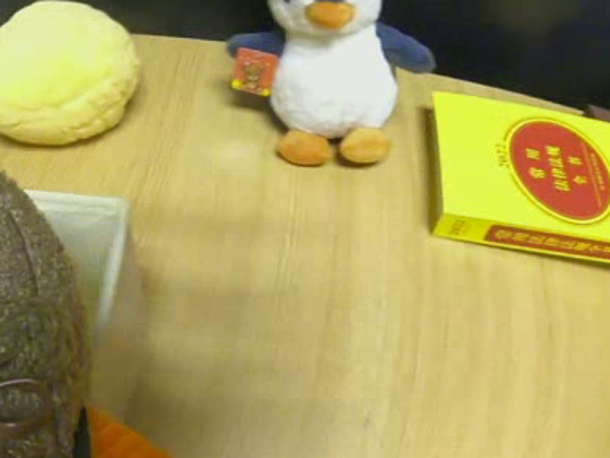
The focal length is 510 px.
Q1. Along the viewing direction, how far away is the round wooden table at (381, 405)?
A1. 38.3 centimeters

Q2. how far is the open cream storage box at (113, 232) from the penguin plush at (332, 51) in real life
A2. 28.6 centimeters

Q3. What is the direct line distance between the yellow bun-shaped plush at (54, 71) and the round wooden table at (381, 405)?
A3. 41.5 centimeters

